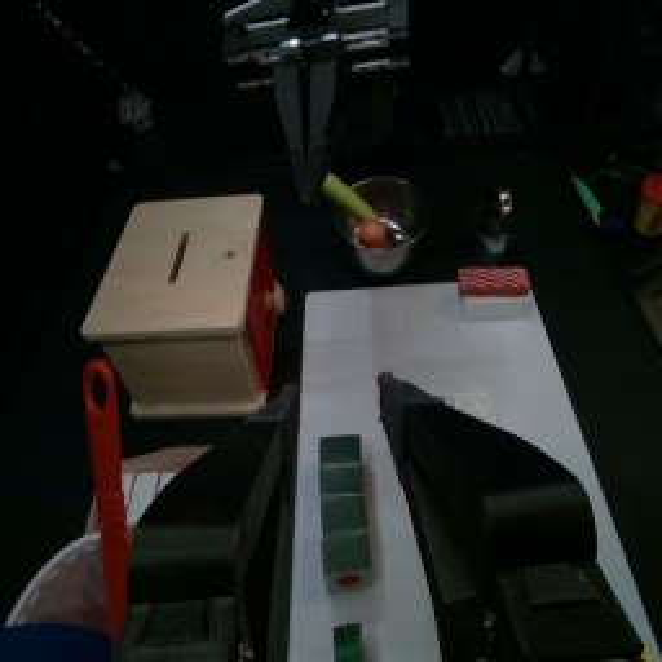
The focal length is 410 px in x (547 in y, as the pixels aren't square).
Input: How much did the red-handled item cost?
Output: Can't tell from the photo
Input: Need to know the nearer one: the drawer at 182,301 or the point at 275,293.
Output: Closer: the drawer at 182,301
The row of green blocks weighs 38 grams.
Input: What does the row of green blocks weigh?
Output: 38 grams
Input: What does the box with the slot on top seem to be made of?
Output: Light-coloured wood
Input: The drawer at 182,301 is how far from the point at 275,293? Answer in cm.
Output: Estimated: 12.9 cm.
Input: Is the point at 544,249 in excess of 32 cm from the lens?
Output: yes
Input: Quick one: depth of the point at 58,386? Answer in cm.
Output: Close to 46.5 cm.
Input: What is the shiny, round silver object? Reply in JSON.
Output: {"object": "metal bowl"}
